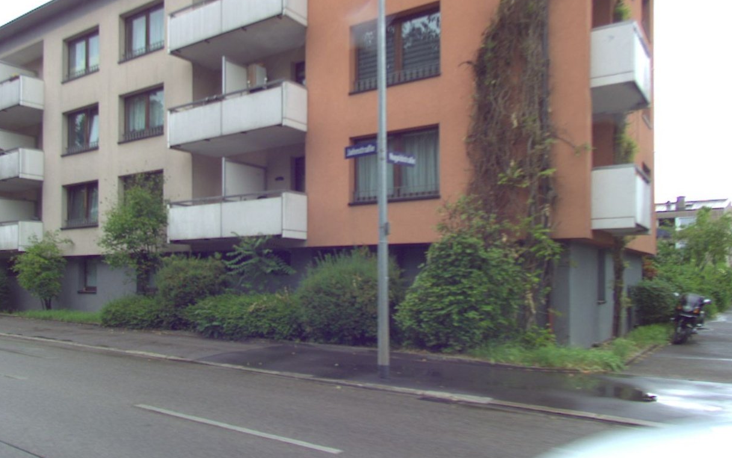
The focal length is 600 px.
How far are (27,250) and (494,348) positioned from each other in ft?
56.9

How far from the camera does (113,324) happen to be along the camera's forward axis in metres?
17.1

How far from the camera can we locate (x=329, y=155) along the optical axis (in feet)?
50.9

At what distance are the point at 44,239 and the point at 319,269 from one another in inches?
569

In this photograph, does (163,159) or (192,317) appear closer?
(192,317)

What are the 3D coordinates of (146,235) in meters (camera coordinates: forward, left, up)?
(17.30, 6.56, -0.18)

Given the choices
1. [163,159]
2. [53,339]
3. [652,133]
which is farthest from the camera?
[652,133]

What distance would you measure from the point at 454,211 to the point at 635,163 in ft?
11.8

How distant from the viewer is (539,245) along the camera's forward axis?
12.6 meters

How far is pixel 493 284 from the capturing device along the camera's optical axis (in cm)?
1145

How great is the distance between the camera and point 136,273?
19.7 meters

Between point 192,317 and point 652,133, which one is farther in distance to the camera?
point 652,133

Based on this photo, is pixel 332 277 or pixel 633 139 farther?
pixel 633 139

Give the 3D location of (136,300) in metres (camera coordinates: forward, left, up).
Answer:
(17.35, 6.92, -2.08)

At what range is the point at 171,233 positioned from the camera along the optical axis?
1696 cm

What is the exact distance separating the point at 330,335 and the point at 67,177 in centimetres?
1397

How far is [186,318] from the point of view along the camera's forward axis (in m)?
15.6

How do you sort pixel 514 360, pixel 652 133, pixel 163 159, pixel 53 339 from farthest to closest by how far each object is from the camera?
1. pixel 652 133
2. pixel 163 159
3. pixel 53 339
4. pixel 514 360

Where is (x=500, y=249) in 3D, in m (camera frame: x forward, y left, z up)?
(11.70, -2.45, -0.38)

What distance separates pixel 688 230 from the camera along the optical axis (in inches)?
1182

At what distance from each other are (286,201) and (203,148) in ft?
13.9

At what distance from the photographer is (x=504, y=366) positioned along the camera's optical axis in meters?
10.9

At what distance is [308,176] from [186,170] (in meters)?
4.68
